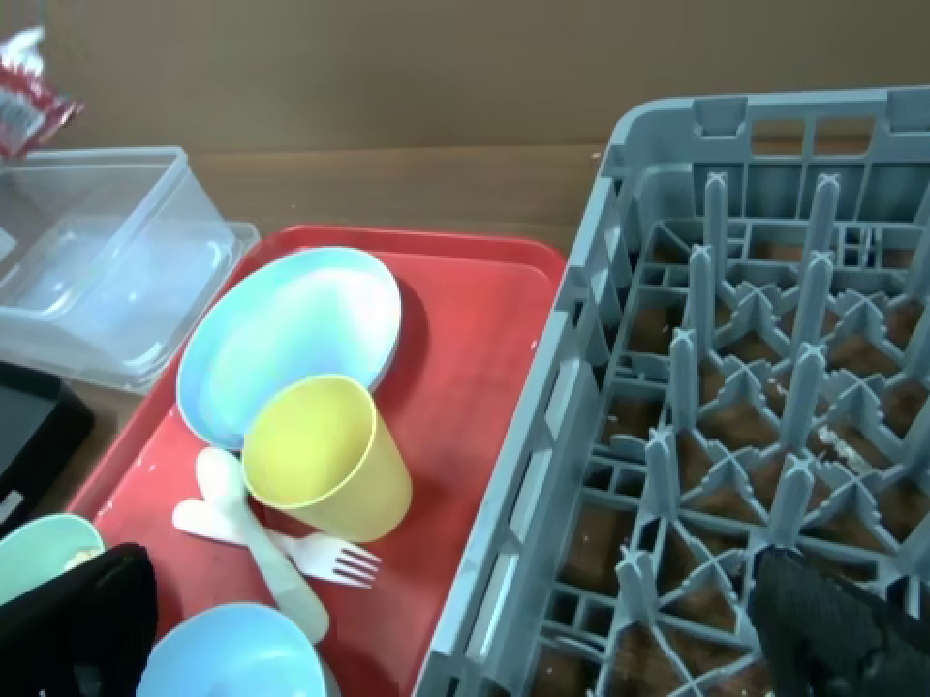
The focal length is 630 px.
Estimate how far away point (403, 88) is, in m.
0.551
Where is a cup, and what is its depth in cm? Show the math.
Location: (320, 455)
Edges: (283, 389), (359, 541)
Size in pixels = sqrt((359 - 283)**2 + (541 - 389)**2) = 170 px
True size ~ 9.5 cm
Distance from the camera = focal length * true size / size in pixels = 630 * 9.5 / 170 = 35.2 cm
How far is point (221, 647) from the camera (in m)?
0.331
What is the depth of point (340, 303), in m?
0.492
